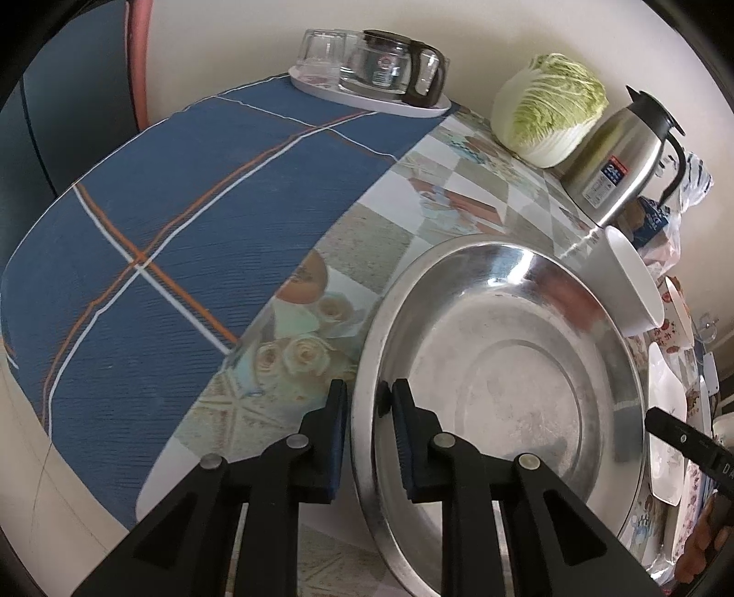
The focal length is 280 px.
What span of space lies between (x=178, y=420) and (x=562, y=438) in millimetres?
223

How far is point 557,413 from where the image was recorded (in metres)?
0.149

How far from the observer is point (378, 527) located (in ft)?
0.251

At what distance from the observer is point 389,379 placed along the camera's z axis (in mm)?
126

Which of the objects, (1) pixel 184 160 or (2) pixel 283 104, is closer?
(1) pixel 184 160

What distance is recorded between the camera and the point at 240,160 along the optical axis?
7.58 inches

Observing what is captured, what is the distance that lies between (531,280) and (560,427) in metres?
0.105

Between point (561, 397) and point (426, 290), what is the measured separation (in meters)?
0.127

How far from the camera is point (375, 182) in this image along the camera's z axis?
0.210 m

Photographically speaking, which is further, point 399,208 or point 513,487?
point 399,208

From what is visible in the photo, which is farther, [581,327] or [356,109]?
[356,109]

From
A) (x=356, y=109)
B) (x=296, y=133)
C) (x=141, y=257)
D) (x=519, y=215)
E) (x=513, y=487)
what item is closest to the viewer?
(x=513, y=487)

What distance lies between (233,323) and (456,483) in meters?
0.121

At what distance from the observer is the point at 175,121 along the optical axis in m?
0.211

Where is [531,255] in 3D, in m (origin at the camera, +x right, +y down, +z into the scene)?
(0.114, -0.041, 0.166)

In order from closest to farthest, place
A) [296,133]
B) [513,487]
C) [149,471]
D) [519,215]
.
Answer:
[513,487]
[149,471]
[296,133]
[519,215]

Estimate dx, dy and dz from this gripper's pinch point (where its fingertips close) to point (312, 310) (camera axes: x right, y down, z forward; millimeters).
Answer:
(-28, -38, 15)

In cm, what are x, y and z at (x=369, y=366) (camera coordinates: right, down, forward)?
(0.1, 2.0, 10.8)

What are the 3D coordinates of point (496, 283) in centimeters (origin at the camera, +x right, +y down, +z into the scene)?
(8.8, -2.2, 17.5)

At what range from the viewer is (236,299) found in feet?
0.453

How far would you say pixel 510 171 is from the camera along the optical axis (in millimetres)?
306

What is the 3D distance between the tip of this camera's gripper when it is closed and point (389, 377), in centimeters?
1.3

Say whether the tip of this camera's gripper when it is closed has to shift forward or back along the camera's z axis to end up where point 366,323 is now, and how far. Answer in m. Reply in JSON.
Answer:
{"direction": "forward", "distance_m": 0.019}

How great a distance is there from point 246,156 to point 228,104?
15.2cm

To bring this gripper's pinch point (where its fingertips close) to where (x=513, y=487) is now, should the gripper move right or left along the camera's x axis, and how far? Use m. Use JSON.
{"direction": "right", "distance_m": 0.042}

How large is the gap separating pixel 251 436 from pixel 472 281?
15.0 cm

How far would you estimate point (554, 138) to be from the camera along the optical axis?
0.273 m
